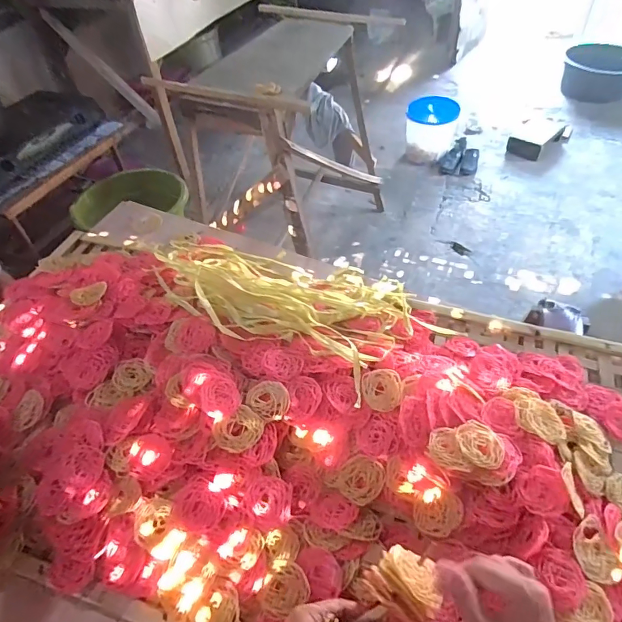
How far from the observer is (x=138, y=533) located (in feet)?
1.849

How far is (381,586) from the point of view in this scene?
43.1cm

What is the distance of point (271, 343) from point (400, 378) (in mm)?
214

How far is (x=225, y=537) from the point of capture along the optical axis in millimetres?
560

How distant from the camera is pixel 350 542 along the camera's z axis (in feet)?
1.848

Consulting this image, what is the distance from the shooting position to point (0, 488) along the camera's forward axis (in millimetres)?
643

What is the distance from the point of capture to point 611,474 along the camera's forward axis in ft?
2.061

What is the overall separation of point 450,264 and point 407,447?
161.5cm

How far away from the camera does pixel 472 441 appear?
59.6cm

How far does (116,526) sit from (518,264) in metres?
1.979

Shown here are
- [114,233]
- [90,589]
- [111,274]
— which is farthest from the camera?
[114,233]

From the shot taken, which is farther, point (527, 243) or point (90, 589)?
point (527, 243)

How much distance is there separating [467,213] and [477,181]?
1.089 feet

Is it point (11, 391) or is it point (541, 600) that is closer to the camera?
point (541, 600)

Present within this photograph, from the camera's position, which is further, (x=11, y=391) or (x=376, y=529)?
(x=11, y=391)

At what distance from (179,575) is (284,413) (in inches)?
9.45

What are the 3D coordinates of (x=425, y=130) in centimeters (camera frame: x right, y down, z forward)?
(68.2, -107.8, 260.7)

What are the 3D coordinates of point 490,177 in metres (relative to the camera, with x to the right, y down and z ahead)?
(1.072, -0.795, 2.599)

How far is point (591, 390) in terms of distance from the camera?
71.3cm

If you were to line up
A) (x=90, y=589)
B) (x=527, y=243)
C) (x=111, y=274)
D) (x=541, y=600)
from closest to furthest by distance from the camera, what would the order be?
(x=541, y=600)
(x=90, y=589)
(x=111, y=274)
(x=527, y=243)

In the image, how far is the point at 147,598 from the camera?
547mm

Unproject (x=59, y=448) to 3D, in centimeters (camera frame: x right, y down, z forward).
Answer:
(-36.8, 20.1, 63.9)

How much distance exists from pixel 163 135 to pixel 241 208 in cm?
132.8
